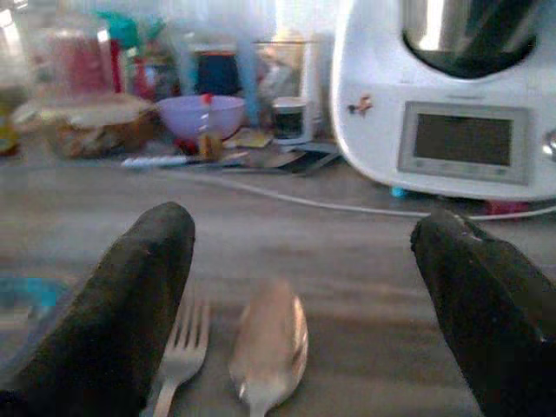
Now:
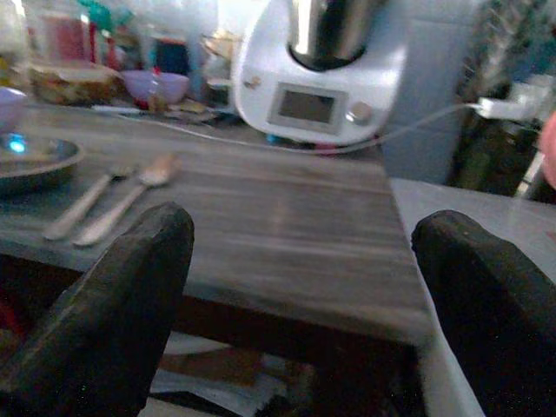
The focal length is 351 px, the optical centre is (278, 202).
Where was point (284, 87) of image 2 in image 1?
[416, 108]
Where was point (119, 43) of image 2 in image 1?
[149, 63]
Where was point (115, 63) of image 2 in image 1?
[147, 90]
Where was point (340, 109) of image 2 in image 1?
[524, 139]
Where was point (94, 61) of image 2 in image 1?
[119, 91]
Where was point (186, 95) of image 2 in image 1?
[241, 123]
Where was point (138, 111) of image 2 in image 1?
[185, 160]
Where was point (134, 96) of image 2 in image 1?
[175, 135]
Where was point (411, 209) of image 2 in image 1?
out of view
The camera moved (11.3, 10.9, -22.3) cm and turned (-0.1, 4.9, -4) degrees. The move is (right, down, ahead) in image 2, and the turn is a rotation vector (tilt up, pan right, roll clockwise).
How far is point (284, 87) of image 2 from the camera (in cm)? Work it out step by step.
Same point in image 1: (416, 108)
Lens distortion: small
Without the rotation = (416, 108) rotated by (0.1, -4.9, 4) degrees = (388, 119)
Shift in x = 388 − 284 = 104 px
Pixels from centre = 388 − 278 = 110 px
Depth = (focal length × move right − pixels from centre × move ahead) / shift = (351 × 11.3 − 110 × (-22.3)) / 104 = (3966.3 − (-2453)) / 104 = 6419.3 / 104 = 61.7 cm
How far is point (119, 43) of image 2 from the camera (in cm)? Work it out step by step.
Same point in image 1: (149, 63)
Lens distortion: small
Without the rotation = (149, 63) rotated by (0.1, -4.9, 4) degrees = (124, 47)
Shift in x = 124 − 119 = 5 px, too small to triangulate
Depth ≈ 84.0 cm
